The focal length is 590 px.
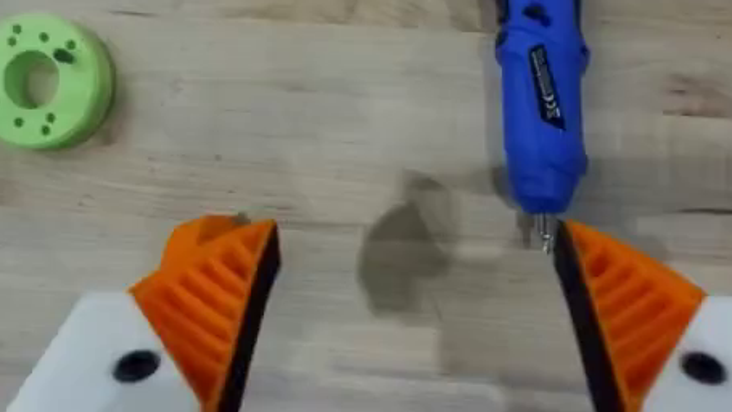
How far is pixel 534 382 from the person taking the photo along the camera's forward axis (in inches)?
14.77

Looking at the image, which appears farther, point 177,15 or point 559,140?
point 177,15

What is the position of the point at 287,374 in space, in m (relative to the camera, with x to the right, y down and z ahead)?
(-0.052, 0.112, 0.398)

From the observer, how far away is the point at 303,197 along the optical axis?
39.6 centimetres

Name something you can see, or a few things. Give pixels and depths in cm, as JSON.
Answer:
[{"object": "blue screwdriver", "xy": [539, 68], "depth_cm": 33.1}]

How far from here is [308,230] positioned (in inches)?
15.56

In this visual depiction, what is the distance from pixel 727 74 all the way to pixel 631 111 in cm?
6.5

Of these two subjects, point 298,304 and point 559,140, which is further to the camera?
point 298,304

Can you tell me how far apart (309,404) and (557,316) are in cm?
17.3

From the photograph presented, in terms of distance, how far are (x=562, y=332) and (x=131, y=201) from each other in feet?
0.983

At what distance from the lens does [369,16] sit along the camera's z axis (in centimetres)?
38.9

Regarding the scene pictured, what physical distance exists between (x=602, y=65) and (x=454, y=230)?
14.3 cm

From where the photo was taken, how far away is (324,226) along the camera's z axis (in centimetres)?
39.4

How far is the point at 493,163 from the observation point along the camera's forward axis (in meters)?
0.378

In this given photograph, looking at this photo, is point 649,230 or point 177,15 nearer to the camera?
point 649,230

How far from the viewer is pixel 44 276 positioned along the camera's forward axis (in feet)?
1.380

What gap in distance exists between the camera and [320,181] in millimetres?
394

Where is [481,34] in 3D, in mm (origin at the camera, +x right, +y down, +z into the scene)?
(76, -112, 379)
